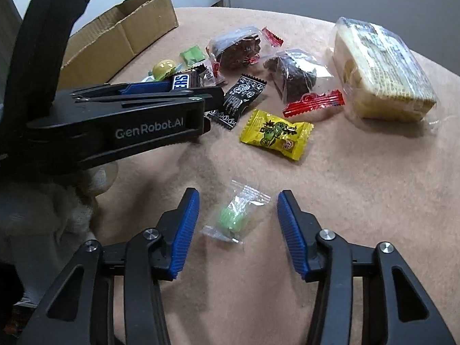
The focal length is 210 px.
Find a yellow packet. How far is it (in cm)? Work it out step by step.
Pixel: (267, 131)
Opposite edges: (270, 149), (281, 118)
Apparent span = sqrt((281 - 270)^2 + (149 - 118)^2) = 33 px
True span ≈ 2.4 cm
Depth = focal length * true span / apparent span = 210 * 2.4 / 33 = 15.3 cm
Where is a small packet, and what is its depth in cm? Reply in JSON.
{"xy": [245, 91], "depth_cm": 17.1}
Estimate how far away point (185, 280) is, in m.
0.103
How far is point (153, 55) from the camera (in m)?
0.254
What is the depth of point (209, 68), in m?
0.204
